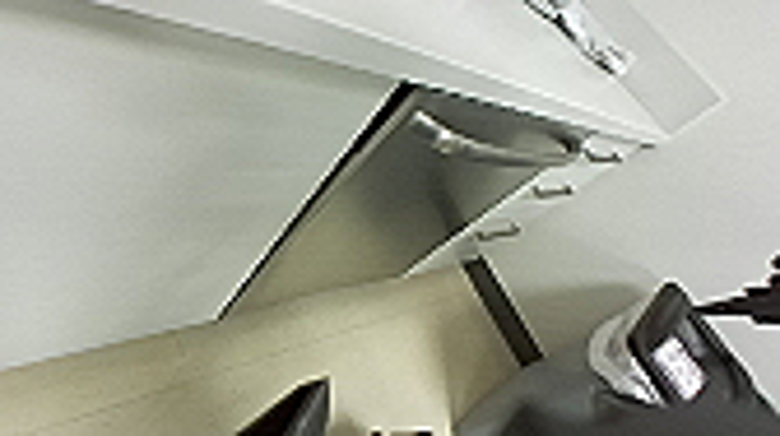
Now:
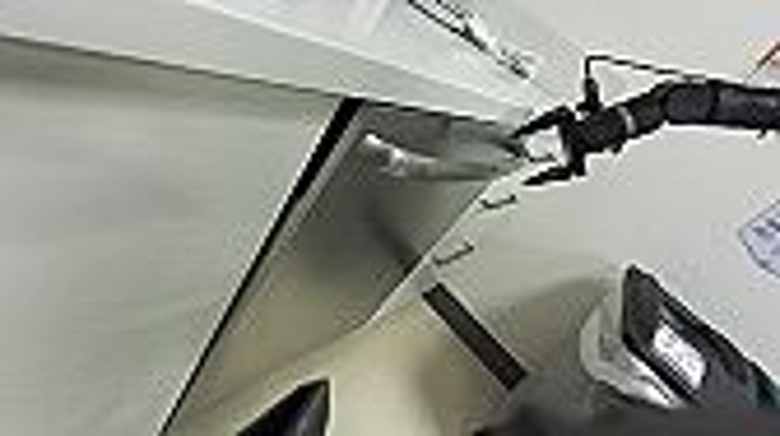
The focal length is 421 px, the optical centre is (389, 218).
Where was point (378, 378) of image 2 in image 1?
[403, 324]
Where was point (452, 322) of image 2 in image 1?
[484, 294]
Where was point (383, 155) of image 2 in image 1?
[429, 131]
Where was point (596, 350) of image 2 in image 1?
[604, 347]
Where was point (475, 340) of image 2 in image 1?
[502, 315]
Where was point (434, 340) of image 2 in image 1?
[462, 306]
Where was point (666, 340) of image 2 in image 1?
[672, 354]
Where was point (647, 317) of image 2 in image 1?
[662, 328]
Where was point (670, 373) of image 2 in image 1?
[664, 381]
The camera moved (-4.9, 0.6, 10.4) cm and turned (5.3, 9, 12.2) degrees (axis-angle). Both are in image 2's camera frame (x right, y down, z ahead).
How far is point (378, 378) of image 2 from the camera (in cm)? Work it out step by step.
Match in image 1: (403, 324)
Lens distortion: small
Corrected for the turn = (403, 324) rotated by (-5.3, -9, -12.2) degrees = (364, 368)
Shift in x = 364 - 378 = -14 px
Pixels from centre = 364 - 389 = -25 px
Depth = (focal length · move right - pixels from centre · move ahead) / shift = (421 · (-4.9) - (-25) · 10.4) / (-14) = (-2062.9 - (-260)) / (-14) = -1802.9 / (-14) = 128.8 cm
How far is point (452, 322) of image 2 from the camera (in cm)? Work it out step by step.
Match in image 1: (484, 294)
Lens distortion: small
Corrected for the turn = (484, 294) rotated by (-5.3, -9, -12.2) degrees = (436, 317)
Shift in x = 436 - 452 = -16 px
Pixels from centre = 436 - 389 = 47 px
Depth = (focal length · move right - pixels from centre · move ahead) / shift = (421 · (-4.9) - 47 · 10.4) / (-16) = (-2062.9 - 488.8) / (-16) = -2551.7 / (-16) = 159.5 cm
